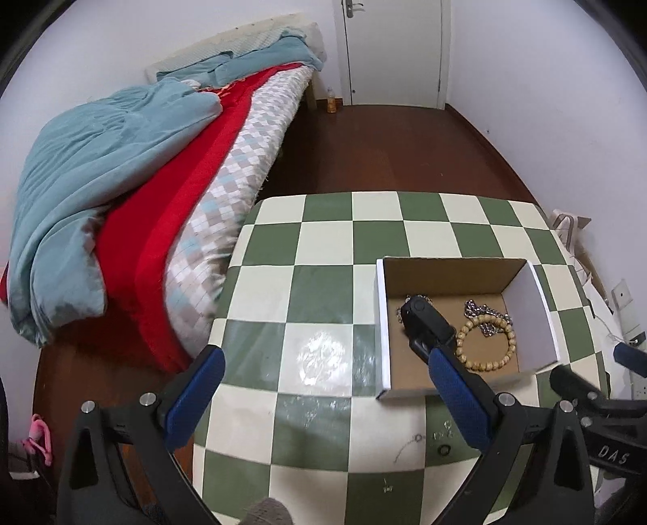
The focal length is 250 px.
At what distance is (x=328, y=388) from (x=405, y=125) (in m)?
1.855

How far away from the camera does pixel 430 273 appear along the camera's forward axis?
242 millimetres

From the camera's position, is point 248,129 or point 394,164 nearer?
point 248,129

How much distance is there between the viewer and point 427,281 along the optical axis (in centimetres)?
25.4

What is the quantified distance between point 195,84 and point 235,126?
1.351m

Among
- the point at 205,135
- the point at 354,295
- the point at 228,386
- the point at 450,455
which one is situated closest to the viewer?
the point at 450,455

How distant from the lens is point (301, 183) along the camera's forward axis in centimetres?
117.0

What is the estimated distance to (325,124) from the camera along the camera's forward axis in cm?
160.3

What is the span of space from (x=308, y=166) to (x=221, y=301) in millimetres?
1143

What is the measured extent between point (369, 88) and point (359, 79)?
0.407ft

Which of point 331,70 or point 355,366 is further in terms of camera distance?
point 331,70

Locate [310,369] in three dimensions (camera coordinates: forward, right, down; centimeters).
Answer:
(24.8, -1.6, 10.1)

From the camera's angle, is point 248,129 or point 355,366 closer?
point 355,366

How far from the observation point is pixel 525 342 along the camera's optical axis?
205 mm

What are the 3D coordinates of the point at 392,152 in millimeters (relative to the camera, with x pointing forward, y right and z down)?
(1293, 391, -714)

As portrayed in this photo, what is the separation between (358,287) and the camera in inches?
11.73

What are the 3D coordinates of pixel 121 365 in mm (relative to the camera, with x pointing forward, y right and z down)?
(691, -817, 366)

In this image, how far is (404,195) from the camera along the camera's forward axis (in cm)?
38.6

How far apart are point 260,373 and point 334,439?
106mm

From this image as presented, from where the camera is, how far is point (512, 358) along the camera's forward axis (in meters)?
0.220

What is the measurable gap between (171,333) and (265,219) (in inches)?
9.37

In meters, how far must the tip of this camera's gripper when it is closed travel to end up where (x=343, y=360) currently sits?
0.133

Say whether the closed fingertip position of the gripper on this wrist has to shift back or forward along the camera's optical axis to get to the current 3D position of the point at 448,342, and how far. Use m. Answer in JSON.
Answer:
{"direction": "forward", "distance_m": 0.073}

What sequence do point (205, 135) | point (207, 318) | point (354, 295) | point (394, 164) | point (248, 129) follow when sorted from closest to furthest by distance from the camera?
point (354, 295)
point (207, 318)
point (205, 135)
point (248, 129)
point (394, 164)

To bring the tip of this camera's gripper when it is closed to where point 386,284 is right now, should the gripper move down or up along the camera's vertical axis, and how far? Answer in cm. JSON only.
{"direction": "up", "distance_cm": 2.4}

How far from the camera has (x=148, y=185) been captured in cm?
41.6

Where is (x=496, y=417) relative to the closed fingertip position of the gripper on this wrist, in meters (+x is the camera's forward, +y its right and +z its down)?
(-0.075, 0.055, 0.011)
